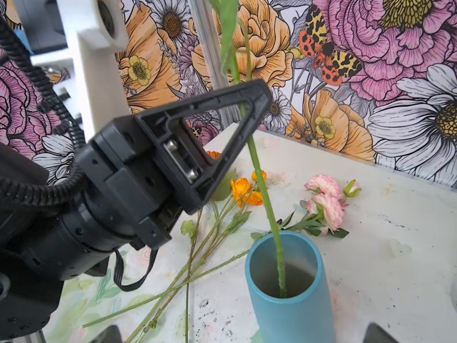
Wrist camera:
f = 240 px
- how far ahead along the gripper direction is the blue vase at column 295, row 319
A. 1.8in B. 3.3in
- B
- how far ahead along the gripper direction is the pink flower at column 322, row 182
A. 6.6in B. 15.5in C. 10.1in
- B
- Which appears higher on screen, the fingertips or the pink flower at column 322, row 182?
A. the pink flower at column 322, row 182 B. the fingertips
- A
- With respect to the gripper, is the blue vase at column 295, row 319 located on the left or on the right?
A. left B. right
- B
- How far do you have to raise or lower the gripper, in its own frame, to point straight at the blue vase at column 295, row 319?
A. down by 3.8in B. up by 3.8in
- A
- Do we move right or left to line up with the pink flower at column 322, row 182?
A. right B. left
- A
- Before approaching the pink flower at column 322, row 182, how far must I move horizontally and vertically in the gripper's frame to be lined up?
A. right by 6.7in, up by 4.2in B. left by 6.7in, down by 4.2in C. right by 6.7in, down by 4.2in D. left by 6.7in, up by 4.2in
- C
